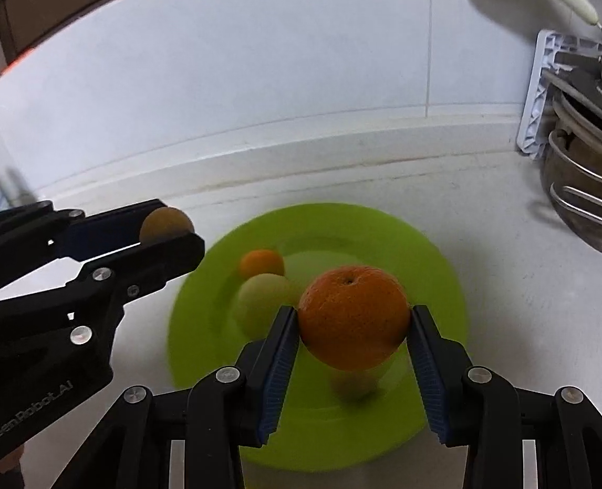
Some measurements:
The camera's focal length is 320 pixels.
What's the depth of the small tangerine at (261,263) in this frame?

Depth: 25 cm.

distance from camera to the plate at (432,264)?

Looks like 23 cm.

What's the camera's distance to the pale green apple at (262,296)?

About 21 cm.

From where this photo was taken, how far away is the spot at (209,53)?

About 27 cm.

